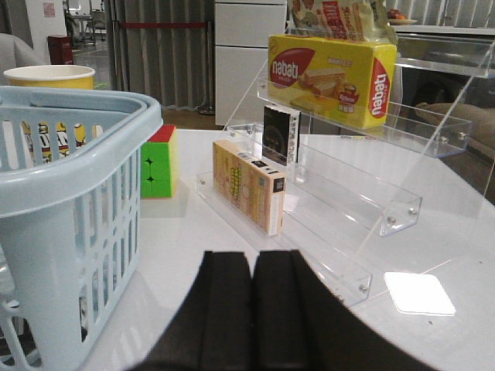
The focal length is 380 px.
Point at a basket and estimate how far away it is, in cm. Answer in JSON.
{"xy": [69, 208], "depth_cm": 23.5}
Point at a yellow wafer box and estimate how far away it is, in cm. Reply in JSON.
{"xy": [337, 80], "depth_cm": 45.1}
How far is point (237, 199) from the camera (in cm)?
53.1
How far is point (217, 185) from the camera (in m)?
0.579
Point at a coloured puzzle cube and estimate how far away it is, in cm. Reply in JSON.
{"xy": [160, 150], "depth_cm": 54.6}
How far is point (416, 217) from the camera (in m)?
0.382
